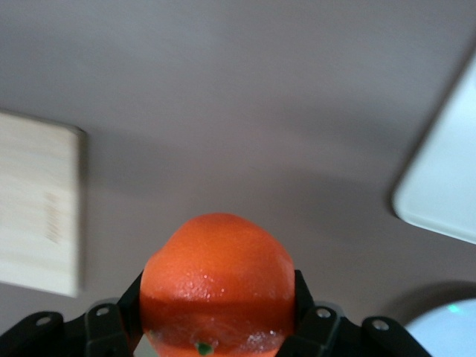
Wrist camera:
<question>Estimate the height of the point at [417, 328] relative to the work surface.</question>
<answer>around 18 mm</answer>
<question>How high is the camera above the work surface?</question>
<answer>around 315 mm</answer>
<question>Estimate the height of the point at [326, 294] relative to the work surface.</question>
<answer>around 0 mm</answer>
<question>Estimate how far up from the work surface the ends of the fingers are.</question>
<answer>around 185 mm</answer>
